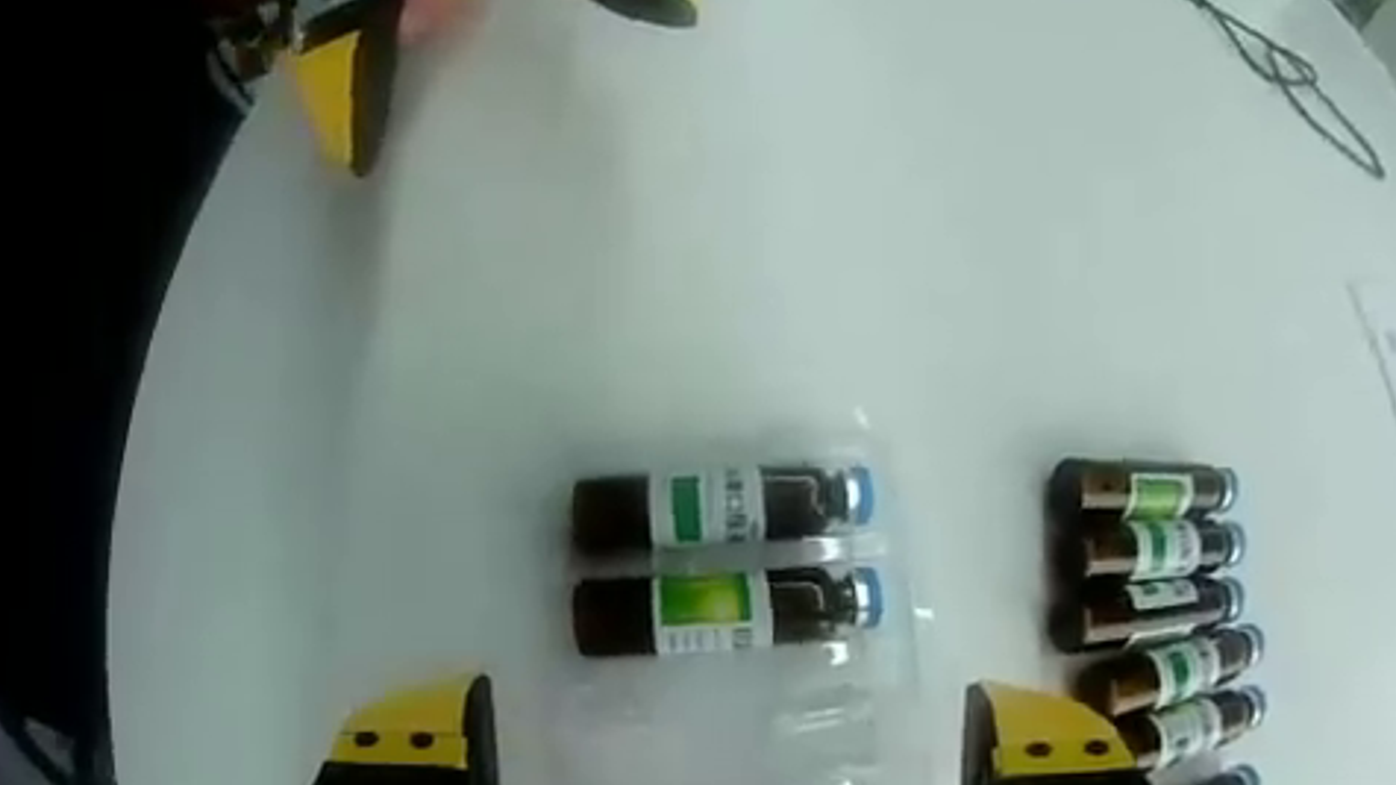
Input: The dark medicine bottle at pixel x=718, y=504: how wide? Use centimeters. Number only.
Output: 1.7
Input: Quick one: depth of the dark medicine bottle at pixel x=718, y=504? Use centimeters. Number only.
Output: 13.9
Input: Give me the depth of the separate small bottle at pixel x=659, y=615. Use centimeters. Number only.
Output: 13.0
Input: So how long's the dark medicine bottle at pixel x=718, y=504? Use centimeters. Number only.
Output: 7.2
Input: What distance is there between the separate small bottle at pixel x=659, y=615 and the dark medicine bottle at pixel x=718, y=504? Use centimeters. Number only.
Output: 2.9
